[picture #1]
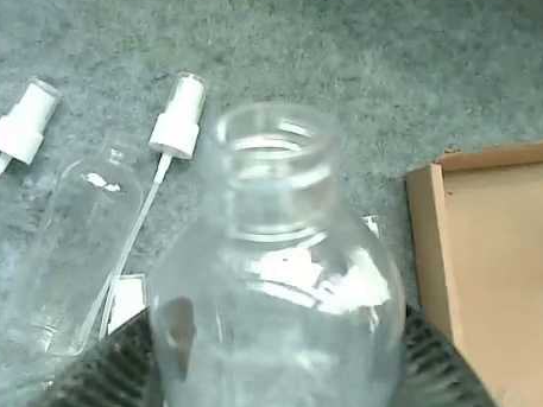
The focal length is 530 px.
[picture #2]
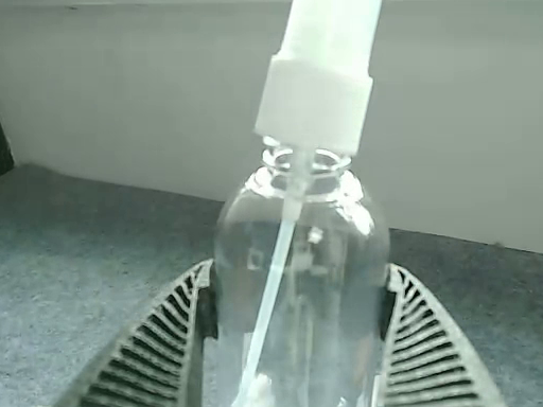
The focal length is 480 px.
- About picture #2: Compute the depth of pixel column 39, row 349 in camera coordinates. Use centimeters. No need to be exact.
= 42
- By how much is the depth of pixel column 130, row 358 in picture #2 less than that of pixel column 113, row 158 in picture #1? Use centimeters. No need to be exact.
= 19
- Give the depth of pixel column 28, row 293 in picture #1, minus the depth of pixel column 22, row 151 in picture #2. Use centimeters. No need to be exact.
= -47
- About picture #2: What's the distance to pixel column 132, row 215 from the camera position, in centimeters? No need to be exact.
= 59
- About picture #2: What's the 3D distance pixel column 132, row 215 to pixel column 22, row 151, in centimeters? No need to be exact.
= 27
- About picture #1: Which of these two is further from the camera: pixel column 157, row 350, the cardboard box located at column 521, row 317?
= cardboard box located at column 521, row 317
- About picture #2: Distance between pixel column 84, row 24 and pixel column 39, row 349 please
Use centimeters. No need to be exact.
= 36
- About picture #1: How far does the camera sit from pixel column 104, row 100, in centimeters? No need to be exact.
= 28
